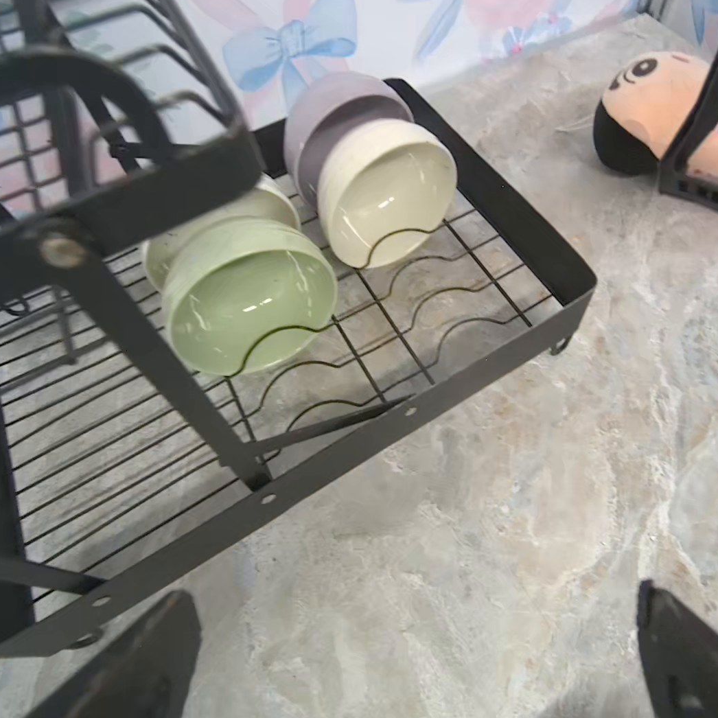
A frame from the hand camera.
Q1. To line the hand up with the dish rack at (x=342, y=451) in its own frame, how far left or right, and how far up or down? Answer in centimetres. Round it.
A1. It's 5 cm left and 9 cm down.

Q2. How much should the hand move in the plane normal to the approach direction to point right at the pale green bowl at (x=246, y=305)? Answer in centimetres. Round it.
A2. Go 13 cm left and 4 cm down.

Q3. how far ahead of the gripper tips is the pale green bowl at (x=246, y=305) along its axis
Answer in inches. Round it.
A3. About 10 in, forward only.

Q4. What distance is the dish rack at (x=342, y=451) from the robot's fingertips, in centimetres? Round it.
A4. Estimated at 18 cm.

